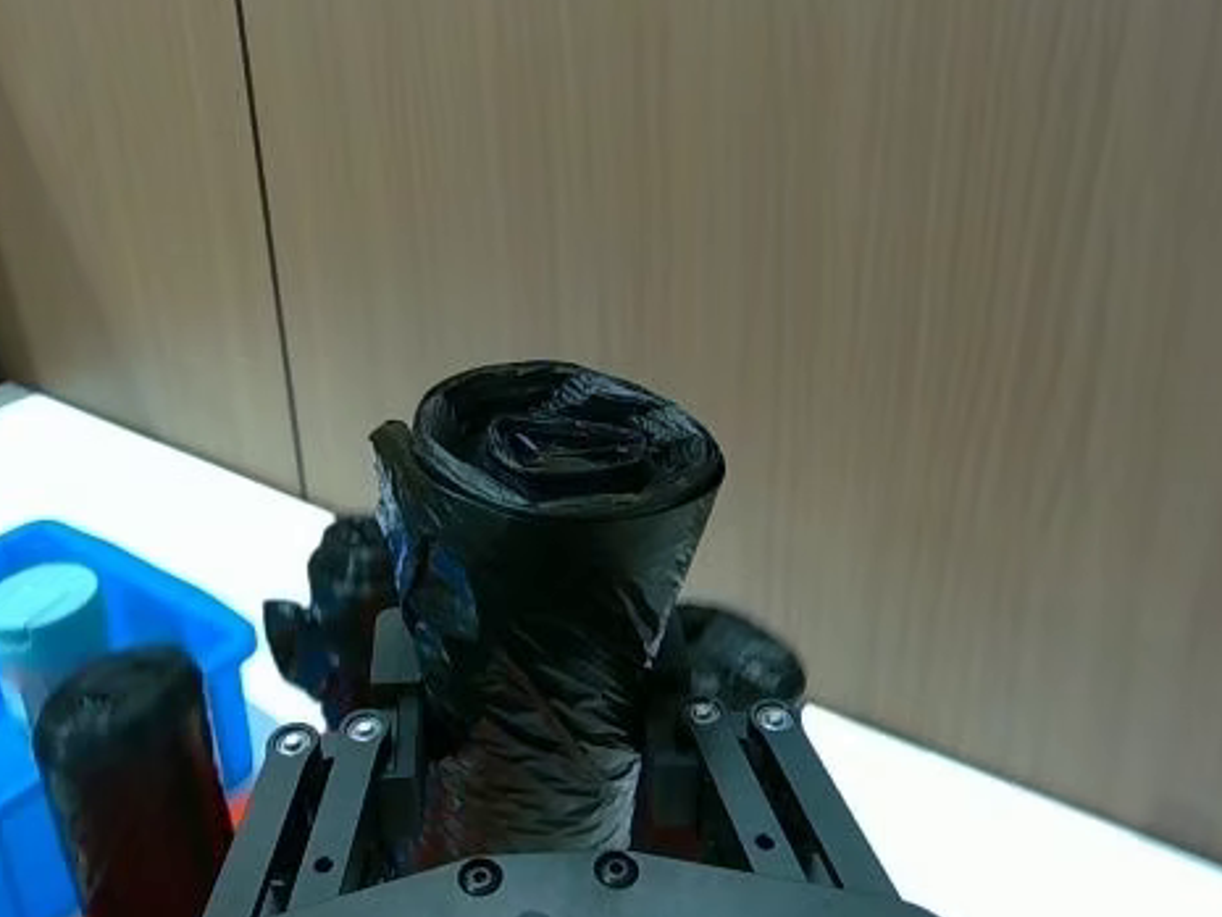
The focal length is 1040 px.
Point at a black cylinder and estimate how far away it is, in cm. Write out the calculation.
Position in the image: (124, 750)
Endpoints: (53, 817), (220, 784)
Size in the image = sqrt((220 - 53)^2 + (817 - 784)^2) = 170 px
True size ≈ 4.1 cm
Distance = focal length * true size / size in the image = 1040 * 4.1 / 170 = 25.1 cm
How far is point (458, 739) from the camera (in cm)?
14.2
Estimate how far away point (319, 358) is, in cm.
63.7
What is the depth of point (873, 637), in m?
0.456
